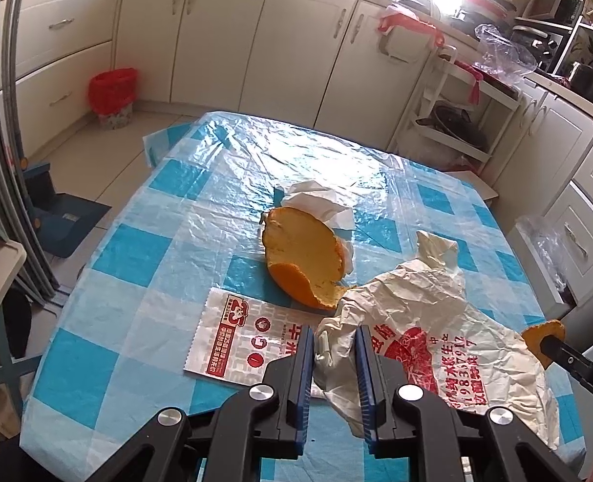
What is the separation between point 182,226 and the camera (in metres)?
0.259

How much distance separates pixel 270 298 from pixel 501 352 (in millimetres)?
165

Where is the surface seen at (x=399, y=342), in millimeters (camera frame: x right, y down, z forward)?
(43, 43, 117)

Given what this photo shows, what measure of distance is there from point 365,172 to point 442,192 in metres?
0.136

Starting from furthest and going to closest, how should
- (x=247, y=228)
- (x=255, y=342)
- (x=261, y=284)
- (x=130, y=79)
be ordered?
(x=130, y=79) → (x=247, y=228) → (x=261, y=284) → (x=255, y=342)

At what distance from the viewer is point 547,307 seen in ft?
1.852

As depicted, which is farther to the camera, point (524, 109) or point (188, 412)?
point (524, 109)

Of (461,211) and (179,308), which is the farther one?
(461,211)

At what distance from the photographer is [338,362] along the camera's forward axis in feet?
0.349

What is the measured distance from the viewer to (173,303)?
20.3cm

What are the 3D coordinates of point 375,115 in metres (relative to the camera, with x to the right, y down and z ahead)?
(0.343, -0.574, 1.247)

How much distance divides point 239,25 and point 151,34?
1.412 ft

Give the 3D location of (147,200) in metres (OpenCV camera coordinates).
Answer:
(-0.147, -0.041, 0.270)

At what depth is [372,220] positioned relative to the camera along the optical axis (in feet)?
1.099

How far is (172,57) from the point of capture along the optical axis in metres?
1.123

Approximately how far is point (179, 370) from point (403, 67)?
132.7 centimetres

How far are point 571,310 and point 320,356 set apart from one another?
0.878 meters

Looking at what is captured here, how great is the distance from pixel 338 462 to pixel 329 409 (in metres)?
0.037

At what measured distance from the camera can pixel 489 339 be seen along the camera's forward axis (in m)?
0.122

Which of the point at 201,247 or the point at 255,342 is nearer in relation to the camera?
the point at 255,342

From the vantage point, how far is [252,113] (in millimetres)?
1316

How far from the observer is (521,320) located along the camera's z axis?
0.268m

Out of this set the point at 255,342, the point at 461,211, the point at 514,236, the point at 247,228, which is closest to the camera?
the point at 255,342
